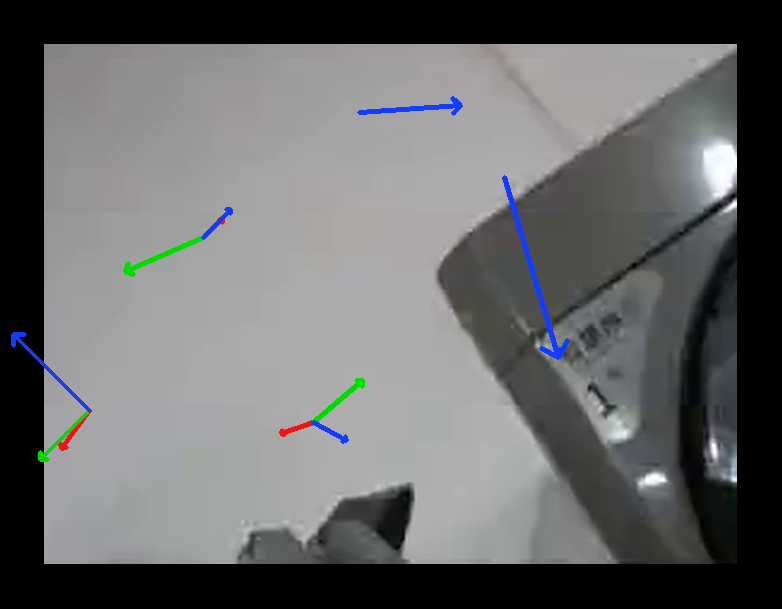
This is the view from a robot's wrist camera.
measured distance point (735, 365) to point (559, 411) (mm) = 150
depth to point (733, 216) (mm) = 677
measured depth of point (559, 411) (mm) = 657
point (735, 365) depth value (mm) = 612
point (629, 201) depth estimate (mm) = 709
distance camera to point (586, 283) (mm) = 685
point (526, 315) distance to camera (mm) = 687
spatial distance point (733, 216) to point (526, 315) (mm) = 209
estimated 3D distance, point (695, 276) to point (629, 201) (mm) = 95
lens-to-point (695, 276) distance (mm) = 665
